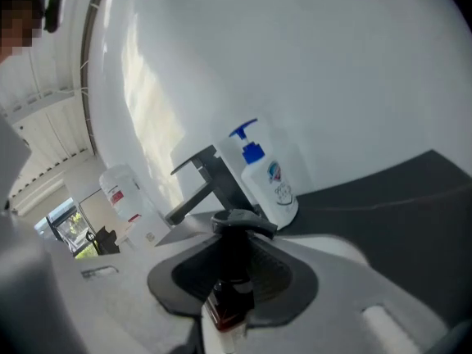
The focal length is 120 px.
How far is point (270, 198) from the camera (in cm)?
17.7
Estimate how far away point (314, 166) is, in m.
0.21
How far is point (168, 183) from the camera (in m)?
0.53
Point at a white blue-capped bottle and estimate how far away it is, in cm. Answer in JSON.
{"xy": [262, 174], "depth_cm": 17.2}
